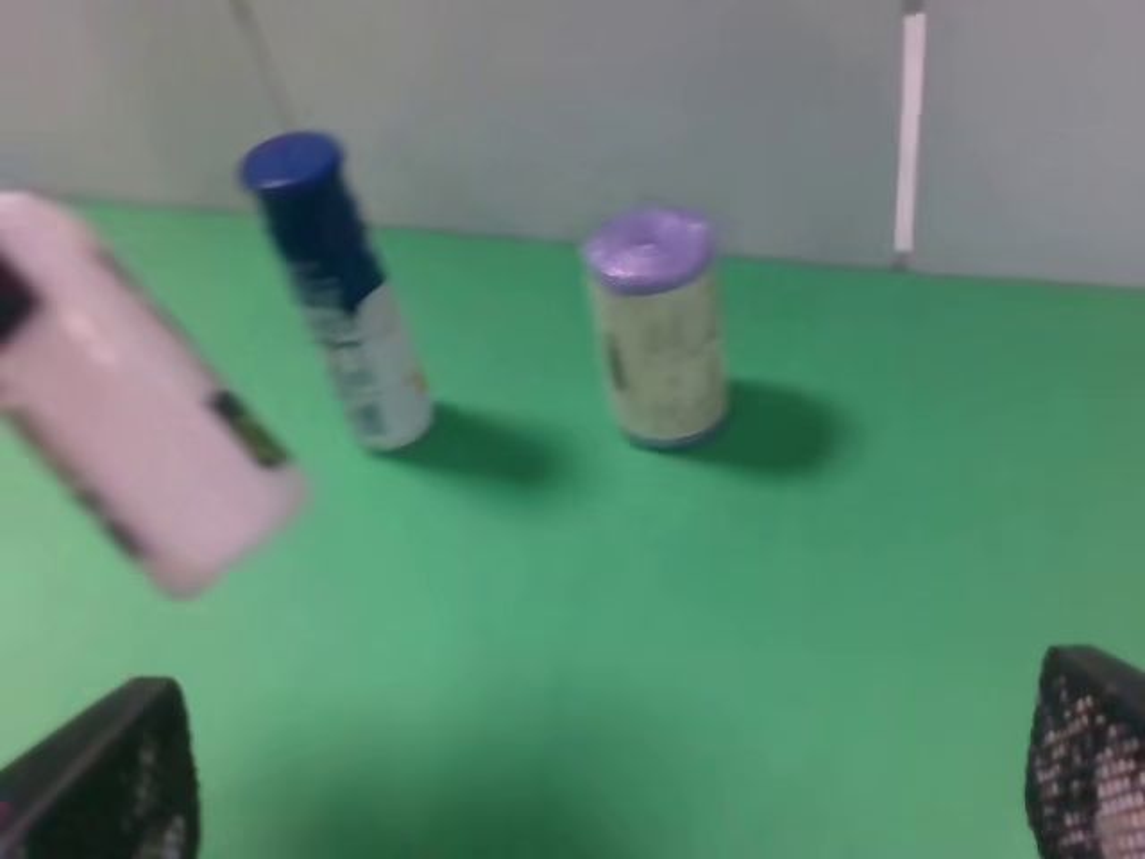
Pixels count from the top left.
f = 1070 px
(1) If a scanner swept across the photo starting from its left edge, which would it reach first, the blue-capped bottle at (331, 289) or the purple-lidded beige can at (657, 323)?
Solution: the blue-capped bottle
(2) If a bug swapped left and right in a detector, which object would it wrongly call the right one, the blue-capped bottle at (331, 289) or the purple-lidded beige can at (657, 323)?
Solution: the blue-capped bottle
